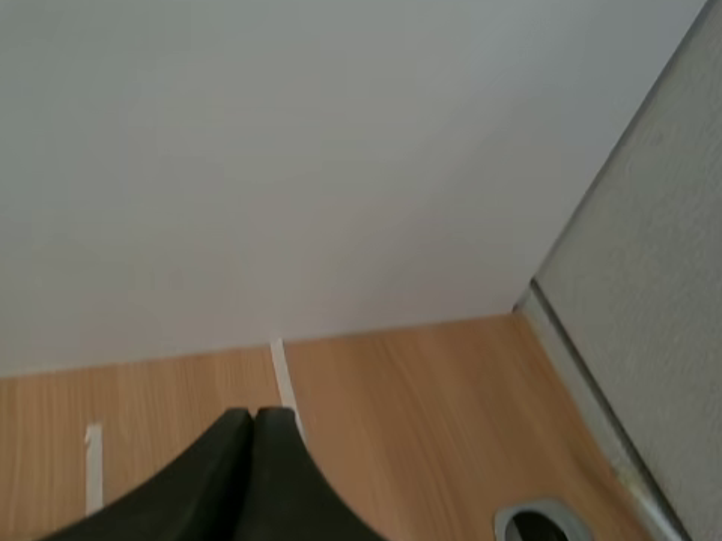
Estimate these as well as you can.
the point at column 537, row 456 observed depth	527 mm
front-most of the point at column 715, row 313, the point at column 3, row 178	The point at column 3, row 178
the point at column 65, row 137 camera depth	325 mm
